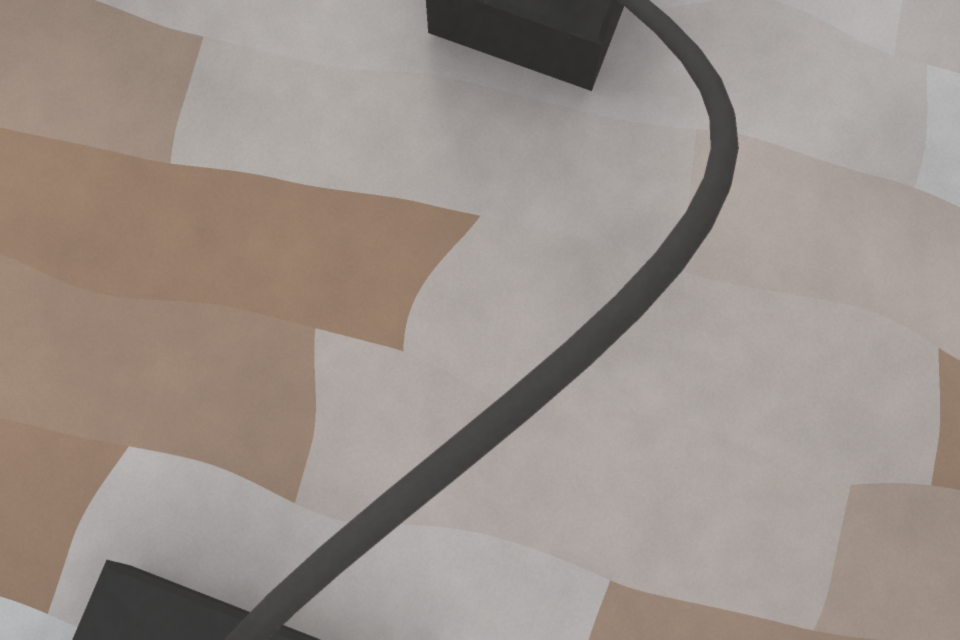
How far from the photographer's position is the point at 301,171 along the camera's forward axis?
1.556 ft

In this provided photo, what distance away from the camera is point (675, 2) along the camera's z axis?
48.8 cm

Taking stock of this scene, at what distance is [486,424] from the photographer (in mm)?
228

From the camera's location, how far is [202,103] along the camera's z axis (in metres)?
0.479

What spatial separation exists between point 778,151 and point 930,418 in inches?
3.86

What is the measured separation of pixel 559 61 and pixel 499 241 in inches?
2.37

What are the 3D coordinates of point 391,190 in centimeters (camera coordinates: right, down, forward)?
(-2.9, -4.2, 47.3)

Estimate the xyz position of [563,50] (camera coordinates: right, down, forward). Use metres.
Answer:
(0.026, -0.084, 0.456)

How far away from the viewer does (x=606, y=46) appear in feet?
1.537

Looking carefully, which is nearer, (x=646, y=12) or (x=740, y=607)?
(x=646, y=12)

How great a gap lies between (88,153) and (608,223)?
17.0cm

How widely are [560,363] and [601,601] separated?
0.228m

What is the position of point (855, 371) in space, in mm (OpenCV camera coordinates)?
(118, 16, 461)

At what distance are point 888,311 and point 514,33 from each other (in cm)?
14.8

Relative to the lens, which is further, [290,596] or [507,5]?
[507,5]

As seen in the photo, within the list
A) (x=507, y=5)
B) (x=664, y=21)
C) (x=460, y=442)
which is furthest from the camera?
(x=507, y=5)

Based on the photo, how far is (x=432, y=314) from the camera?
46.4cm

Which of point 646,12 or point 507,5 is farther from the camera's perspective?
point 507,5

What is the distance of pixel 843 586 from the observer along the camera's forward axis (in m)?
0.446

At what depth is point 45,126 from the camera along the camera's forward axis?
1.565 feet

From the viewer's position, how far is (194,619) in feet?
1.346

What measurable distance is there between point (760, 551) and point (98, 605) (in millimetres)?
197

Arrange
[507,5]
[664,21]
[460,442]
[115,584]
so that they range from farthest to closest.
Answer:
[507,5]
[115,584]
[664,21]
[460,442]
